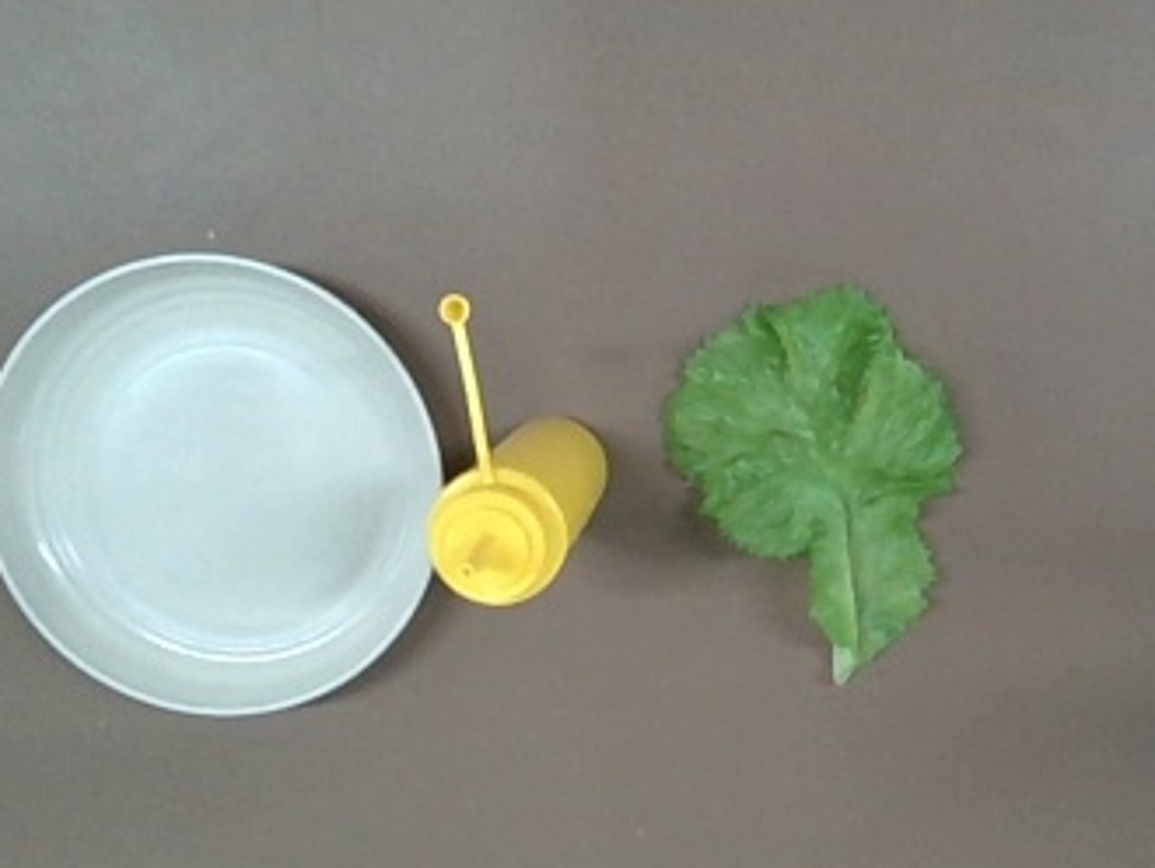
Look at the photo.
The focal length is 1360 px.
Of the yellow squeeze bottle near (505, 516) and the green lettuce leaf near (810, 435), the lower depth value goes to the yellow squeeze bottle.
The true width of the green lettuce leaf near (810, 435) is 110mm.
